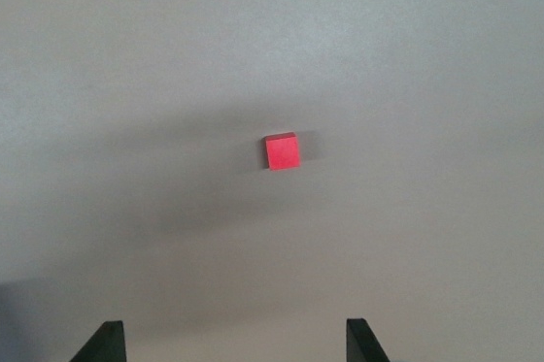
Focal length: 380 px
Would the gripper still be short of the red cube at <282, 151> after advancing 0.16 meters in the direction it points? Yes
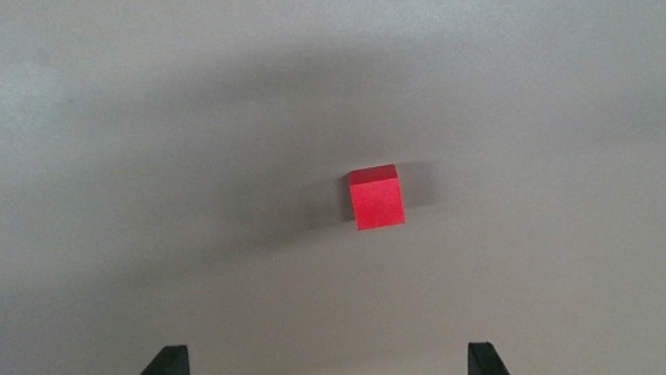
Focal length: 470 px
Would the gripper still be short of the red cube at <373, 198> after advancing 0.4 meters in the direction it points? No
